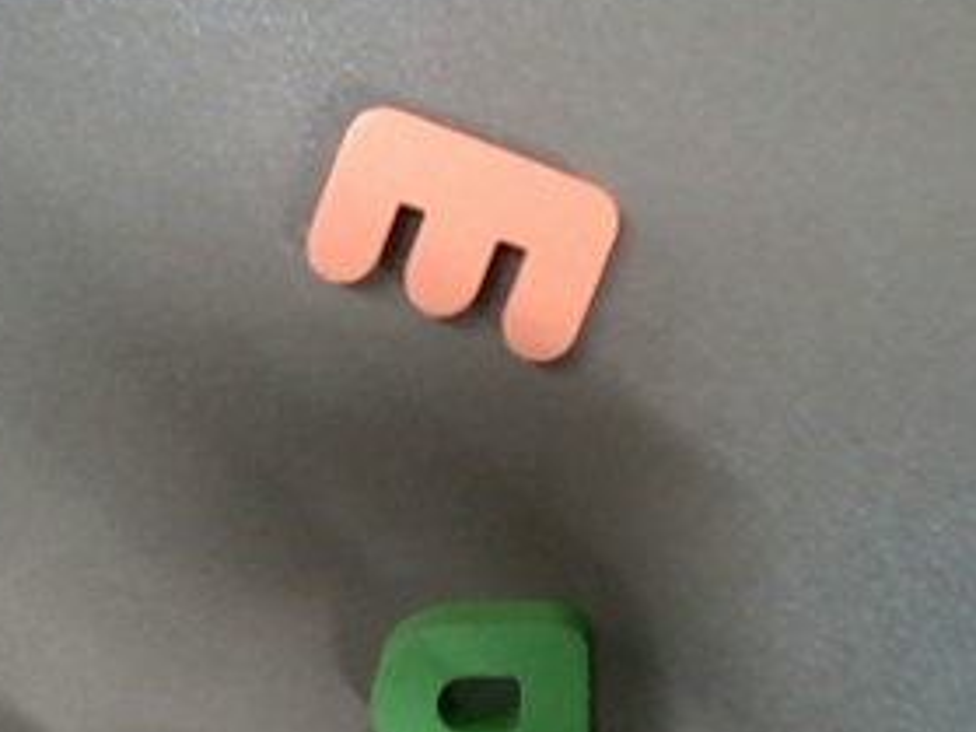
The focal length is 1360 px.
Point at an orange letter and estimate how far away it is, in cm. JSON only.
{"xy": [484, 197], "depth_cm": 14.9}
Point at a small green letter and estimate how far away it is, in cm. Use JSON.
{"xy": [484, 684], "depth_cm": 16.0}
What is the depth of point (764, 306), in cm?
15.6
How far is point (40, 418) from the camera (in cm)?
16.0
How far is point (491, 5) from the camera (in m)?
0.153
